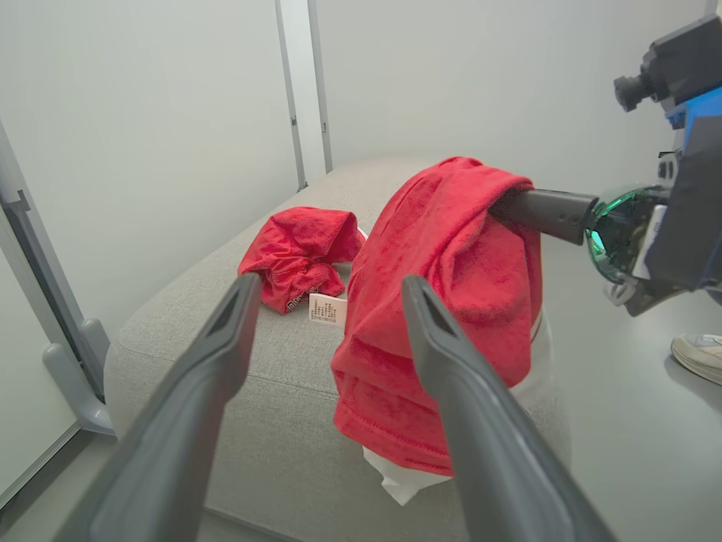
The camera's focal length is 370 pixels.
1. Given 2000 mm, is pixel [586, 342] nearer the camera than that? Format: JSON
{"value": true}
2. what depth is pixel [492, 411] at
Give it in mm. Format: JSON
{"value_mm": 65}
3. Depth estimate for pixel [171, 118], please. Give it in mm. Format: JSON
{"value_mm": 823}
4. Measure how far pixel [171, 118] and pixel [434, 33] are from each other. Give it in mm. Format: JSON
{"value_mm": 807}
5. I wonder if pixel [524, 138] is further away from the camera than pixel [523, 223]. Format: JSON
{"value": true}
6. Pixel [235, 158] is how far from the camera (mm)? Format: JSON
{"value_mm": 1074}
